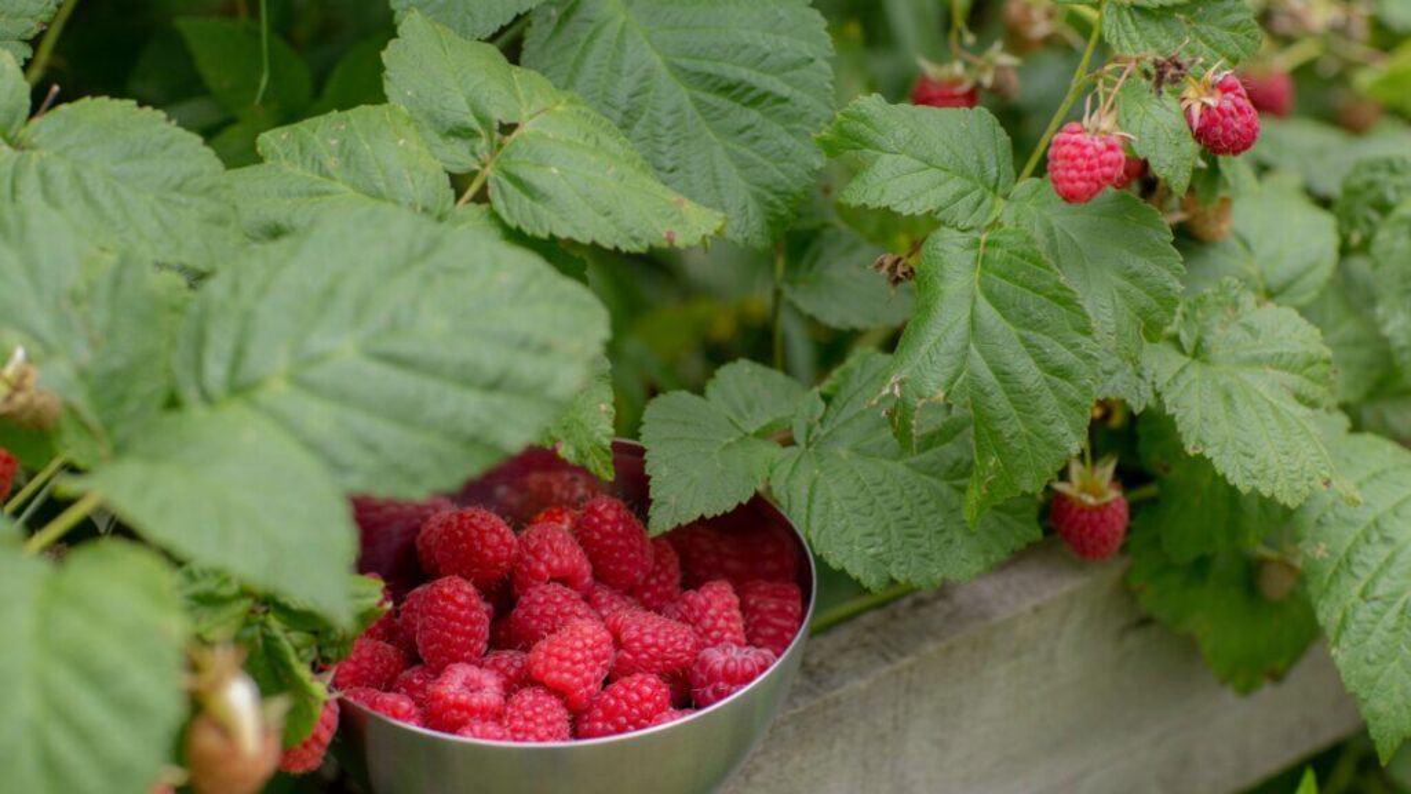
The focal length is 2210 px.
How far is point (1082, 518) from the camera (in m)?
0.567
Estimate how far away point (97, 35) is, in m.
0.725
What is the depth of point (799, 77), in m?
0.543
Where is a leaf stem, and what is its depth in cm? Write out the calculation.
Location: (859, 608)
Edges: (809, 627), (914, 585)
Apparent size = sqrt((914 - 809)^2 + (627 - 585)^2) = 113 px
Physical size ≈ 3.0 cm
Distance = focal length * physical size / apparent size = 2210 * 3.0 / 113 = 58.7 cm
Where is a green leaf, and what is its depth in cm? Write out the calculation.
Location: (396, 349)
Edges: (183, 337), (594, 357)
Apparent size = sqrt((594 - 183)^2 + (357 - 337)^2) = 411 px
Physical size ≈ 7.4 cm
Distance = focal length * physical size / apparent size = 2210 * 7.4 / 411 = 39.8 cm
